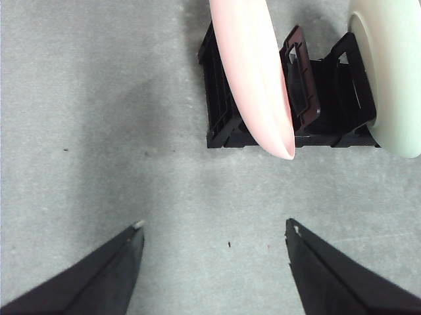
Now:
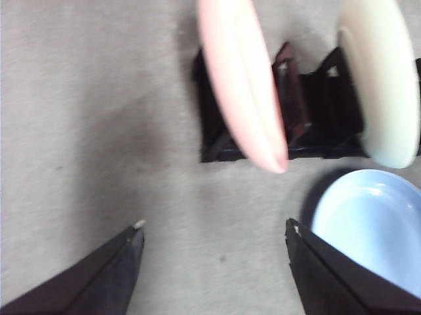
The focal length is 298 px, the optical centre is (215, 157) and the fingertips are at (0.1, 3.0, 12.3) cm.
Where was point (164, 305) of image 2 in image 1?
[170, 288]
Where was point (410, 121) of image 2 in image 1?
out of view
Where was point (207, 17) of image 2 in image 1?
[217, 2]
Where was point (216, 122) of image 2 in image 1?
[223, 107]
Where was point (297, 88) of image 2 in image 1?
[307, 74]
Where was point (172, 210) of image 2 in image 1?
[178, 194]
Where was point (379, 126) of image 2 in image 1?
[391, 115]
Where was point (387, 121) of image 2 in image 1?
[401, 109]
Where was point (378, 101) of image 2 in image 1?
[391, 88]
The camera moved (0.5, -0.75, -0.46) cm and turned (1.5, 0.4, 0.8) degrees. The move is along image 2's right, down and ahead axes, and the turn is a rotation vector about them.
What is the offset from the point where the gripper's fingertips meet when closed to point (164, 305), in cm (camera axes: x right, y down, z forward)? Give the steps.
In image 1: (170, 288)
Lens distortion: small
Without the rotation = (170, 288) rotated by (-1.5, -0.4, -0.8) degrees = (169, 298)
Disparity in y = 298 - 305 = -7 px, too small to triangulate
Depth ≈ 27.1 cm
Right of the camera = (x - centre x) · depth / focal length = (164 - 215) · 27.1 / 298 = -4.6 cm
Down from the camera = (y - centre y) · depth / focal length = (305 - 157) · 27.1 / 298 = 13.5 cm
From the fingertips = (right, down, depth) - fingertips = (-4.6, 13.5, 27.1) - (0.1, 3.0, 12.3) = (-4.7, 10.5, 14.8) cm
Between the fingers? no
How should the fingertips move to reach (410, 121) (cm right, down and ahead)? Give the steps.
In image 1: out of view, so can't triangulate
Depth ≈ 25.0 cm
Right of the camera = (x - centre x) · depth / focal length = (410 - 215) · 25.0 / 298 = 16.4 cm
Down from the camera = (y - centre y) · depth / focal length = (121 - 157) · 25.0 / 298 = -3.0 cm
From the fingertips = (right, down, depth) - fingertips = (16.4, -3.0, 25.0) - (0.1, 3.0, 12.3) = (16.3, -6.0, 12.7) cm
Between the fingers? no
